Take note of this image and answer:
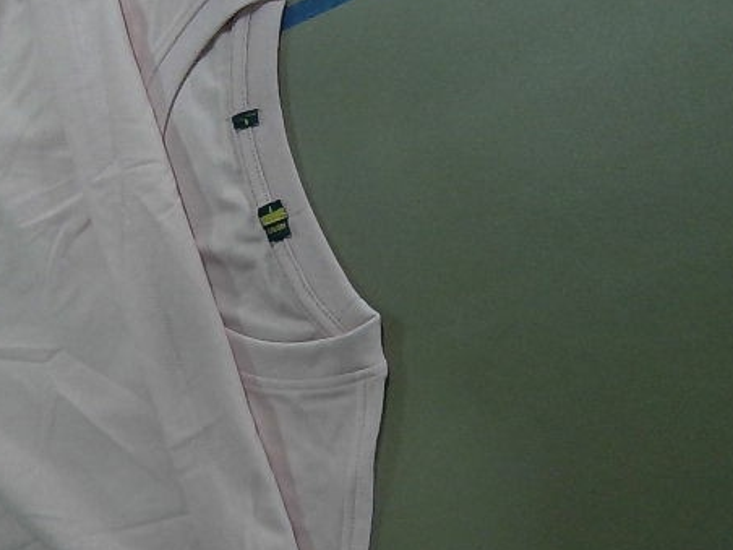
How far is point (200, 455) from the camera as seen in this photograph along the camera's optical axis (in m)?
0.331

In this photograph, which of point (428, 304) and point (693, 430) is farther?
point (428, 304)

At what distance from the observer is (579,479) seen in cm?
28.8

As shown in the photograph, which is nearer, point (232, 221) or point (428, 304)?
point (428, 304)

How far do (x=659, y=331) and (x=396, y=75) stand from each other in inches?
5.84

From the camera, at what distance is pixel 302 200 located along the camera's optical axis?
12.96 inches

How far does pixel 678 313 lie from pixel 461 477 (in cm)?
10.4

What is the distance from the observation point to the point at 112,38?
362 mm

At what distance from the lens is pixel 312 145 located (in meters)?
0.331

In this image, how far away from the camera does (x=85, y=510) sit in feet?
1.150

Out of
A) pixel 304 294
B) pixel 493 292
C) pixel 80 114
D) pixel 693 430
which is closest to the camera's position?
pixel 693 430

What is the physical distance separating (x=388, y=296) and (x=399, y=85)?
0.297 feet

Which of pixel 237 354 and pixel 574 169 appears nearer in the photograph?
pixel 574 169

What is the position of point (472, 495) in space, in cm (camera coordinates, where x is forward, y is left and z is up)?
(30.0, -4.2, -8.6)

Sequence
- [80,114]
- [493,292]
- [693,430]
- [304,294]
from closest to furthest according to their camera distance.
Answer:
1. [693,430]
2. [493,292]
3. [304,294]
4. [80,114]

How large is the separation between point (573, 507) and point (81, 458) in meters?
0.222

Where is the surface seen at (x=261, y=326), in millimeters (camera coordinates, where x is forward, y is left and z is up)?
(332, 46, -23)

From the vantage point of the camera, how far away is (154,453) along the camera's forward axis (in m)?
0.342

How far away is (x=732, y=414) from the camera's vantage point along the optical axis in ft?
0.896

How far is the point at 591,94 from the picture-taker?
0.295 meters

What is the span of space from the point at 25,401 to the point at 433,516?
8.11 inches

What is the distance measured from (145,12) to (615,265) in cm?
25.0

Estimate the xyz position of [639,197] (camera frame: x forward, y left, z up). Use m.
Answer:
(0.288, -0.104, 0.030)
